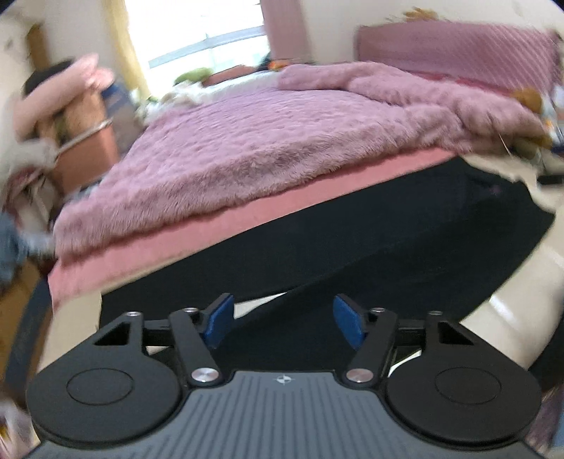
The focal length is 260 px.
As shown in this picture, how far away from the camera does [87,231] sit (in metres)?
0.510

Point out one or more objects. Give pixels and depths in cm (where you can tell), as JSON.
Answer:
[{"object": "fluffy pink blanket", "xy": [282, 141], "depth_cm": 60.4}, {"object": "bed", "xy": [521, 299]}, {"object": "pink sheet", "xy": [196, 243], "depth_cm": 55.1}]

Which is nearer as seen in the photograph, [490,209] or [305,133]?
[490,209]

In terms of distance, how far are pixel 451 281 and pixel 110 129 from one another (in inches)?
89.15

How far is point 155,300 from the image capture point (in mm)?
426

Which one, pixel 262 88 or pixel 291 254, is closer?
pixel 291 254

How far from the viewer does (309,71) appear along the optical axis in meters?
1.532

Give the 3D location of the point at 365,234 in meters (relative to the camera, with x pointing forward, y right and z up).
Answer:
(0.442, 0.144, 0.003)

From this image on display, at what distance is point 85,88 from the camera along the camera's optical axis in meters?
1.167

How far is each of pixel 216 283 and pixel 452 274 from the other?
0.375 meters

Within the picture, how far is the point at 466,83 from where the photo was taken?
3.527ft

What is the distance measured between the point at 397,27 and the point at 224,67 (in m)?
1.852

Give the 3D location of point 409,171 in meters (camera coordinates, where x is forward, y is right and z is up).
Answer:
(0.581, 0.314, 0.159)

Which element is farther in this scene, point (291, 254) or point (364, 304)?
point (291, 254)

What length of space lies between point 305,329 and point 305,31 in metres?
2.479

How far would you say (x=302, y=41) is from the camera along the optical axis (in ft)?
6.160

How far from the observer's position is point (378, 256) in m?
0.374

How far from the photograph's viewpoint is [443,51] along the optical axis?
46.55 inches
